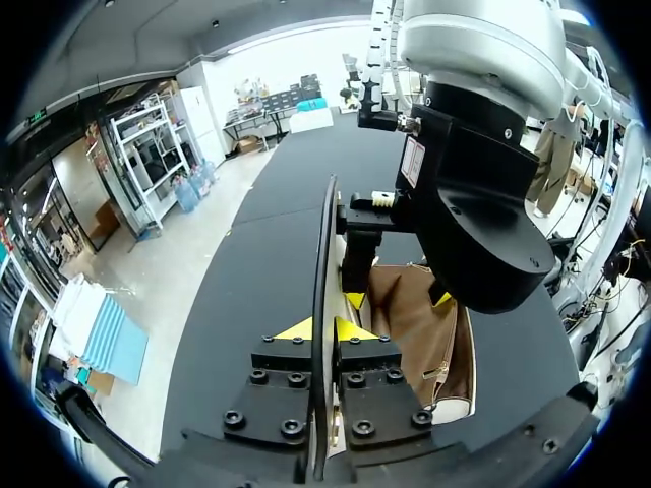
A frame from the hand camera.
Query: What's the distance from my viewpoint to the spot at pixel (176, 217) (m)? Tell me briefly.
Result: Close to 2.880 meters.
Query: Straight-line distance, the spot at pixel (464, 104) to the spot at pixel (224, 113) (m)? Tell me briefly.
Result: 5.899 meters or so.
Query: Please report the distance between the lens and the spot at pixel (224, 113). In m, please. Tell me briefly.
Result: 4.292 meters or so.
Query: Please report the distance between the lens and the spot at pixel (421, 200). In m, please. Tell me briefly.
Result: Somewhere near 0.114 meters.
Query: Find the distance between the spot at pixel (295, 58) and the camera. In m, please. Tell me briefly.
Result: About 3.724 meters.
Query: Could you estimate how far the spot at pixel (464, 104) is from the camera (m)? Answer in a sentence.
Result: Its depth is about 0.080 meters.
